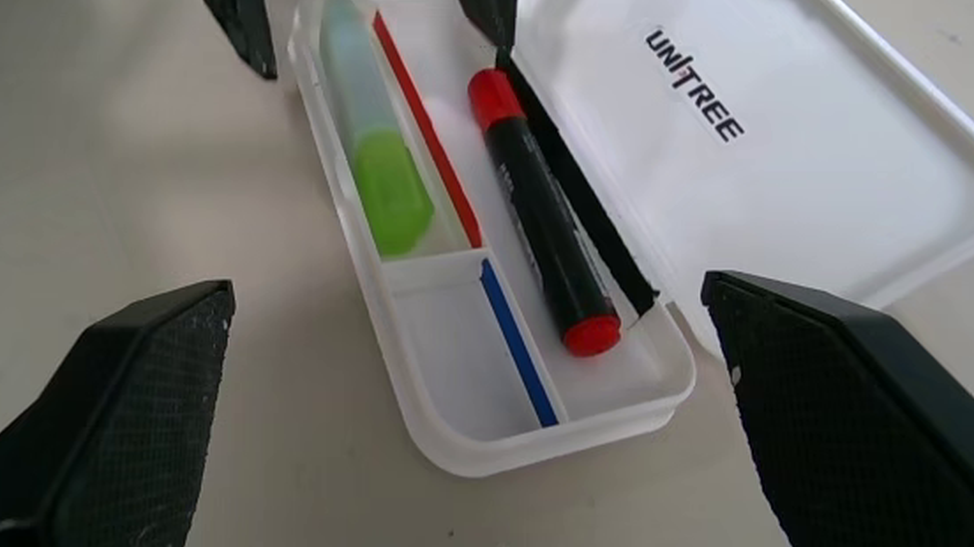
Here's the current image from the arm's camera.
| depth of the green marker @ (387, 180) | 22 centimetres |
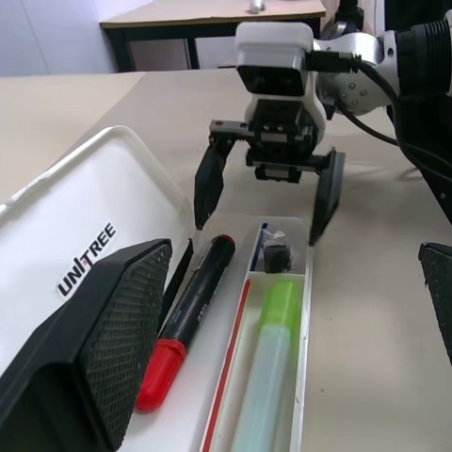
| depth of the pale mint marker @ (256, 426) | 17 centimetres |
